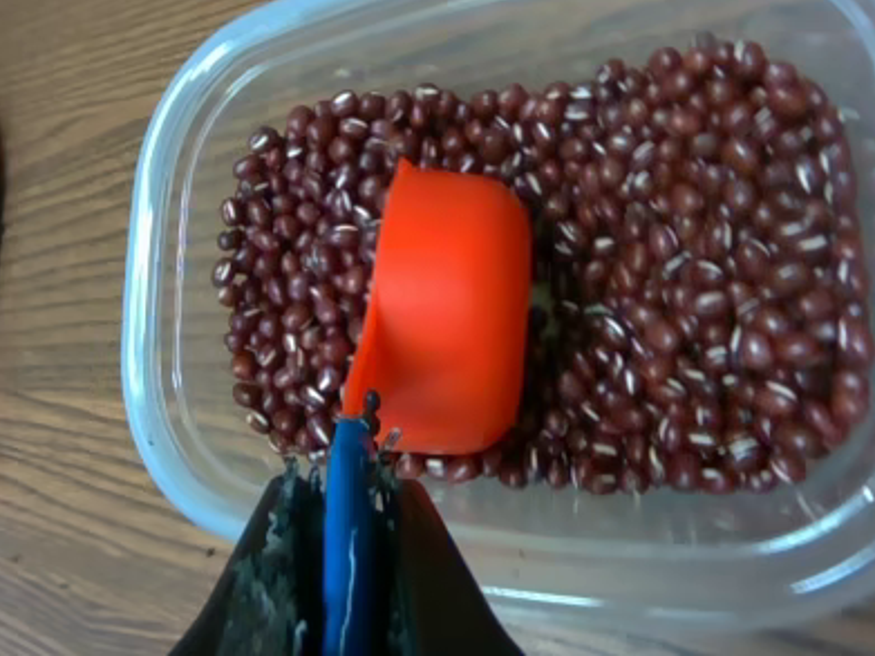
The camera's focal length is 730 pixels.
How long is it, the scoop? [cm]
5.8

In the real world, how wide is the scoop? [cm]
3.2

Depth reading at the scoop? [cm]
13.6

